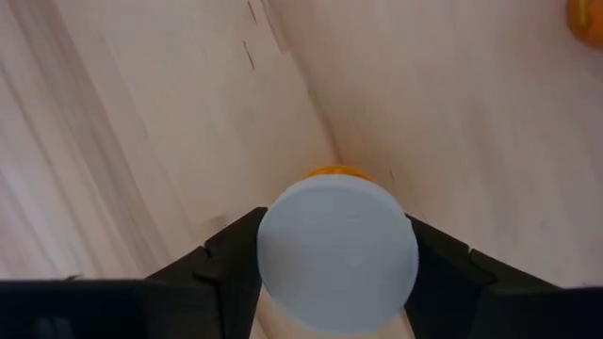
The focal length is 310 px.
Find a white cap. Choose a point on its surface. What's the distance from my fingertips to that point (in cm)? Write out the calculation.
Where the fingertips would meet: at (332, 226), depth ≈ 11.0 cm
White cap: at (337, 252), depth ≈ 8.2 cm
Ahead = object depth - fingertip depth = 8.2 - 11.0 = -2.8 cm
Right of the fingertips ≈ -0.1 cm
Down from the fingertips ≈ 0.3 cm
Distance = √(ahead² + right² + down²) = √((-2.8)² + (-0.1)² + 0.3²) = 2.8 cm
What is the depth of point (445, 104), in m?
0.15
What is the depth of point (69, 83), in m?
0.18
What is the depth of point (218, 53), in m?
0.17
